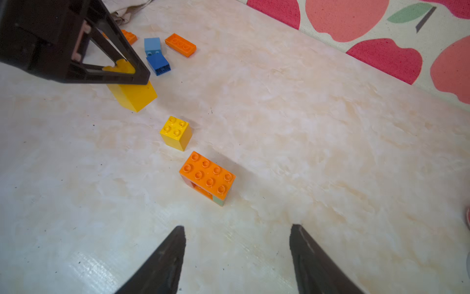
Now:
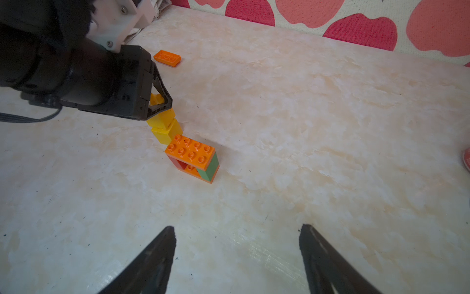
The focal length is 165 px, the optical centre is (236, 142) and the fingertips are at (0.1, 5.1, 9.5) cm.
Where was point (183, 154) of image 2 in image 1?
[201, 179]
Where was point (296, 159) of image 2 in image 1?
[311, 191]
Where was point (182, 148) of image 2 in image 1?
[200, 171]
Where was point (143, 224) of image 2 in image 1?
[144, 244]
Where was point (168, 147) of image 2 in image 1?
[184, 167]
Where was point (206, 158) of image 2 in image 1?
[227, 188]
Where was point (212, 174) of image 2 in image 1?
[226, 198]
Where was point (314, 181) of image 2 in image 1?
[327, 219]
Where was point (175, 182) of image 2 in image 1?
[183, 199]
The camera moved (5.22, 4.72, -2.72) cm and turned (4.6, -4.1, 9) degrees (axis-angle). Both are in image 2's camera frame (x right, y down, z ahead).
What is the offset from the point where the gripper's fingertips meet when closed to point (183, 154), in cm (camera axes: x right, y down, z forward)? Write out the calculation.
Match in image 1: (201, 179)
Lens distortion: small
Without the rotation = (201, 179) rotated by (-4.6, 4.1, -9) degrees = (220, 197)
Shift in y = 197 − 154 = 43 px
Pixels from centre = 197 − 142 = 55 px
Depth = (focal length × move down − pixels from centre × move ahead) ÷ shift = (165 × 4.72 − 55 × (-2.72)) ÷ 43 = (778.8 − (-149.6)) ÷ 43 = 928.4 ÷ 43 = 21.6 cm
Right of the camera = (x − centre x) × depth ÷ focal length = (183 − 236) × 21.6 ÷ 165 = -6.9 cm
Down from the camera = (y − centre y) × depth ÷ focal length = (154 − 142) × 21.6 ÷ 165 = 1.6 cm
Offset = (right, down, depth) − fingertips = (-6.9, 1.6, 21.6) − (0.1, 5.1, 9.5) = (-7.0, -3.5, 12.1) cm
Between the fingers? no
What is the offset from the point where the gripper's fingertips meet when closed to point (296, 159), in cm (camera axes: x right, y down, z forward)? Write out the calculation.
Match in image 1: (311, 191)
Lens distortion: small
Without the rotation = (311, 191) rotated by (-4.6, 4.1, -9) degrees = (336, 194)
Shift in x = 336 − 296 = 40 px
Pixels from centre = 336 − 236 = 100 px
Depth = (focal length × move right − pixels from centre × move ahead) ÷ shift = (165 × 5.22 − 100 × (-2.72)) ÷ 40 = (861.3 − (-272)) ÷ 40 = 1133.3 ÷ 40 = 28.3 cm
Right of the camera = (x − centre x) × depth ÷ focal length = (296 − 236) × 28.3 ÷ 165 = 10.3 cm
Down from the camera = (y − centre y) × depth ÷ focal length = (159 − 142) × 28.3 ÷ 165 = 2.9 cm
Offset = (right, down, depth) − fingertips = (10.3, 2.9, 28.3) − (0.1, 5.1, 9.5) = (10.2, -2.2, 18.8) cm
Between the fingers? no
